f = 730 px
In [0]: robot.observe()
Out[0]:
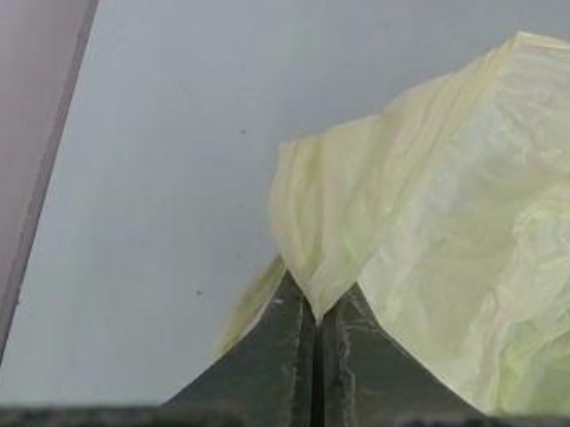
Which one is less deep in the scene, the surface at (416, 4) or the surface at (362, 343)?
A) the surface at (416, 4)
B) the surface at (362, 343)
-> B
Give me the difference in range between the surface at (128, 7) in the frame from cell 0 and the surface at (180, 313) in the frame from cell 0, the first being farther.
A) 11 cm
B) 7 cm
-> A
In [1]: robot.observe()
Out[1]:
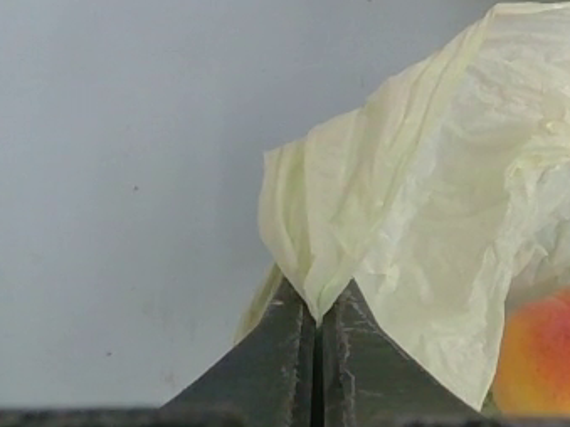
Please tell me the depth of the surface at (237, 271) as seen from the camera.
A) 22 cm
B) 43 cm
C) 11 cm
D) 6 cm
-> B
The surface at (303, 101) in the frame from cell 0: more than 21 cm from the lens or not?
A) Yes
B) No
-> A
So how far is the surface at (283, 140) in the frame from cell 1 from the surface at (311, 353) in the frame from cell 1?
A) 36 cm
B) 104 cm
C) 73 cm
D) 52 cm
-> A
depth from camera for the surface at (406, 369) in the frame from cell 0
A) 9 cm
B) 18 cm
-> A
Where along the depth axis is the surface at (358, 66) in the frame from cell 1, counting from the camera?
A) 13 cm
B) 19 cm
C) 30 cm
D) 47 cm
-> D
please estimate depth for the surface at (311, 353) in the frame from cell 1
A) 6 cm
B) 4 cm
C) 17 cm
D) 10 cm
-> D
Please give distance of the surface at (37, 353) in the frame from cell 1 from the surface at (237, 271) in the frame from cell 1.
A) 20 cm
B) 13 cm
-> B
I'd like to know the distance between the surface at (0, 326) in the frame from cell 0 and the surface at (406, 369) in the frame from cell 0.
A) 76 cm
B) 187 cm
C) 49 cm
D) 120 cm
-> C
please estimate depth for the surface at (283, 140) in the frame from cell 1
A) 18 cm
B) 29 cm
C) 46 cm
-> C
